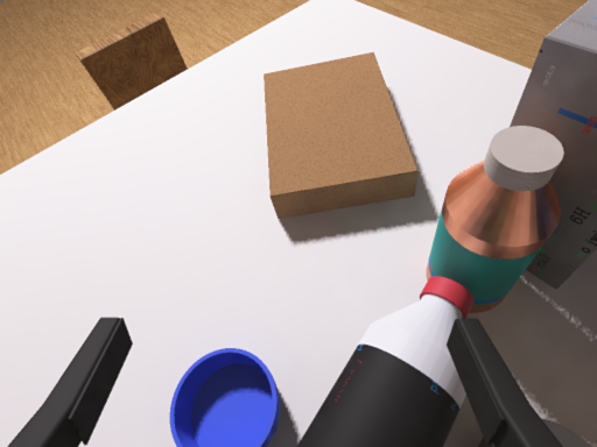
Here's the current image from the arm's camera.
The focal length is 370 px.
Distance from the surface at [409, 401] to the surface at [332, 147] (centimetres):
21.6
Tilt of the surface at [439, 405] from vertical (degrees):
49
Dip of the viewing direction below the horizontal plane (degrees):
54
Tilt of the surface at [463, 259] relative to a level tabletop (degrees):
90
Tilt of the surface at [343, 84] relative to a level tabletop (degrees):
0
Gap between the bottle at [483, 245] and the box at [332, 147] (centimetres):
5.4
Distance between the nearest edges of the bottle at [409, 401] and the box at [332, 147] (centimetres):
9.4
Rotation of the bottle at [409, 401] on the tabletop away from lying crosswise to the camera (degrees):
54
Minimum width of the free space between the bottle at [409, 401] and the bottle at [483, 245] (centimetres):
0.4
